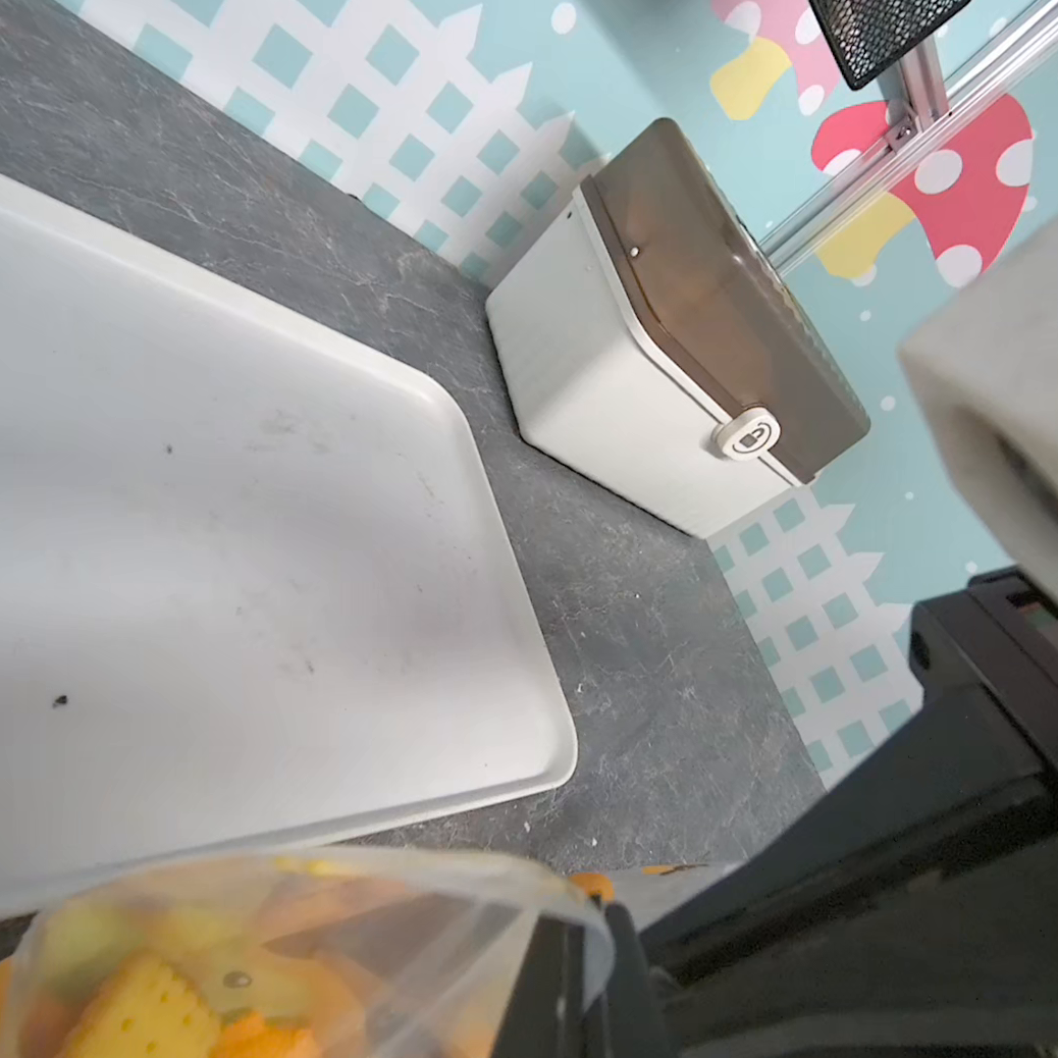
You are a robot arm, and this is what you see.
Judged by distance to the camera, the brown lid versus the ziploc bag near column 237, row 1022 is farther.
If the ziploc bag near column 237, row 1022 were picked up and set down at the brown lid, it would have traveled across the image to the right.
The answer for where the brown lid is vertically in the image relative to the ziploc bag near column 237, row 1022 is up.
